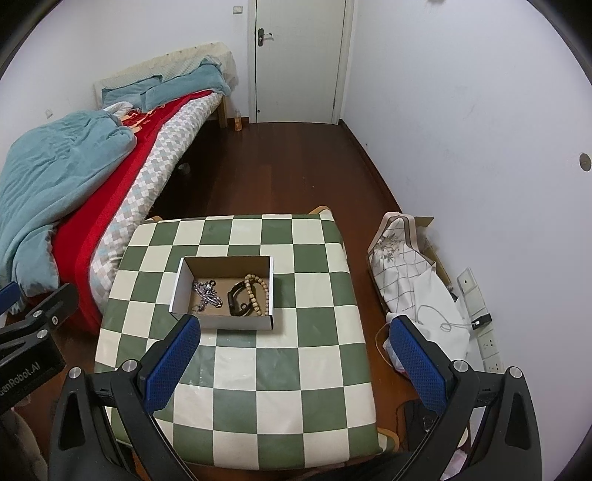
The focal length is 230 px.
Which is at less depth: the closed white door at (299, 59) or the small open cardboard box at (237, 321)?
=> That would be the small open cardboard box.
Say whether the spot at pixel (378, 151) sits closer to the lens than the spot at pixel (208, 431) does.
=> No
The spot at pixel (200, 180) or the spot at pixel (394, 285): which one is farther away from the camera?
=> The spot at pixel (200, 180).
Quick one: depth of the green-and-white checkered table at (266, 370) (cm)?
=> The green-and-white checkered table at (266, 370) sits about 35.8 cm away.
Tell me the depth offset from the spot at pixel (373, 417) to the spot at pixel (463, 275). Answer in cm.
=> My estimate is 40.0 cm.
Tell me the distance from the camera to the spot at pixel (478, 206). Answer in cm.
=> Close to 61.6 cm.
